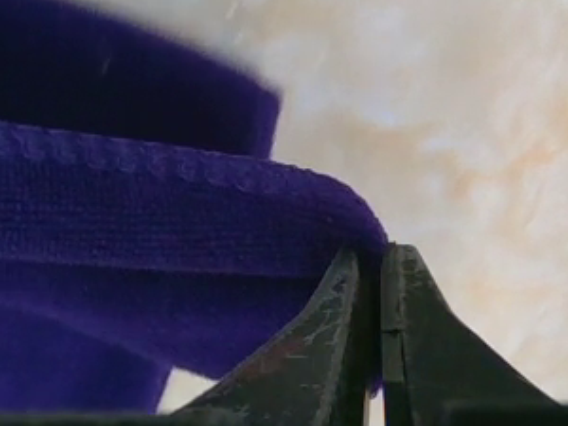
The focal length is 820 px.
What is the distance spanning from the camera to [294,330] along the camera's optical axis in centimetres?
10.3

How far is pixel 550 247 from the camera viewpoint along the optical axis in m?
0.27

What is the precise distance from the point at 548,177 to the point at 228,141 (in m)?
0.11

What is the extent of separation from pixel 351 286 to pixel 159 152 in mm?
45

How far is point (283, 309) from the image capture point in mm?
165

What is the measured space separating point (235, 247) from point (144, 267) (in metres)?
0.02

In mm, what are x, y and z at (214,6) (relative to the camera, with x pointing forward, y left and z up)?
(211, 17, 53)

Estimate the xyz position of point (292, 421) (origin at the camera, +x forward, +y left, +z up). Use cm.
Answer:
(7.6, -0.1, -1.9)

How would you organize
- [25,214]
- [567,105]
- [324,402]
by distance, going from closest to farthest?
[324,402], [25,214], [567,105]

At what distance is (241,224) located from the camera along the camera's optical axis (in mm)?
148

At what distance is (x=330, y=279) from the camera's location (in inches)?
4.88

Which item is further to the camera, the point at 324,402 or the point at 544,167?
the point at 544,167

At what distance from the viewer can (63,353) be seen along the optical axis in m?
0.23

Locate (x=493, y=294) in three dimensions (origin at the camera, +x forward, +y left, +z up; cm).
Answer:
(26.2, -6.8, -2.6)

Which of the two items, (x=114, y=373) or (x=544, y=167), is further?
(x=544, y=167)

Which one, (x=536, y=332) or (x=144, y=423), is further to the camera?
(x=536, y=332)

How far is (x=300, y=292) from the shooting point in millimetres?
162

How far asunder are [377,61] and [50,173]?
0.11 meters

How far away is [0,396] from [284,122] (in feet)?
0.33

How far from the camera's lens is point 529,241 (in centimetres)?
26.2

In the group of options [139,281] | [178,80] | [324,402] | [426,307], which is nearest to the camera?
[324,402]

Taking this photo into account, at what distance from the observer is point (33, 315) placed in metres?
0.22

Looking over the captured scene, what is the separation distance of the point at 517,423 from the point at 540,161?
23.6 cm
